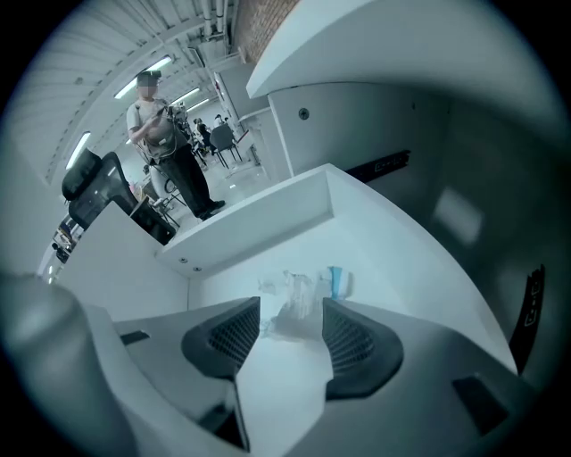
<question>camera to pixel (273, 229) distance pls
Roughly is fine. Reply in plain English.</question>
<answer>Pixel (273, 229) is at a depth of 0.21m.</answer>
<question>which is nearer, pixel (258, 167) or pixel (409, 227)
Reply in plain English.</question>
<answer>Between pixel (258, 167) and pixel (409, 227), the one closer to the camera is pixel (409, 227).</answer>
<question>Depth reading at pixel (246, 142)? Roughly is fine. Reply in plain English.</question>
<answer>Pixel (246, 142) sits 1.28m from the camera.</answer>
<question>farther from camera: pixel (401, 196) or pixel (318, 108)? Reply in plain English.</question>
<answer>Depth comparison of pixel (401, 196) and pixel (318, 108): the farther is pixel (401, 196).</answer>
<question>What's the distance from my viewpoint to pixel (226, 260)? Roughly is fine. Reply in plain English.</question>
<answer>In camera coordinates, pixel (226, 260) has a depth of 0.22m.</answer>
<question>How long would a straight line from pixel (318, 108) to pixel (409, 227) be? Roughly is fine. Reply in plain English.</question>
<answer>The estimated distance from pixel (409, 227) to pixel (318, 108) is 0.17m.</answer>
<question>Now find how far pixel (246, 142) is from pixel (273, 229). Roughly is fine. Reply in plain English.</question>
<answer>The distance of pixel (273, 229) from pixel (246, 142) is about 1.51m.</answer>
